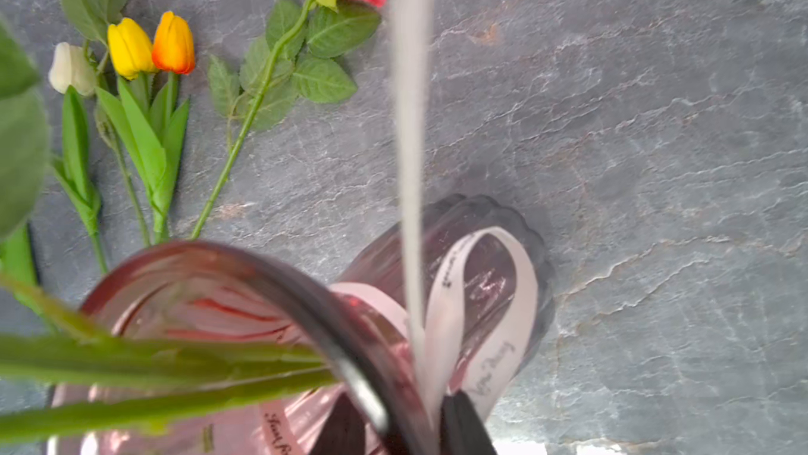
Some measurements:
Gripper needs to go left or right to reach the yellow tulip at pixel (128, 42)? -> Left
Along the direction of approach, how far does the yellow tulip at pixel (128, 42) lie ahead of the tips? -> 28.2 cm
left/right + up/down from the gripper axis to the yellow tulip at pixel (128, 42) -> 22.7 cm to the left, 4.2 cm up
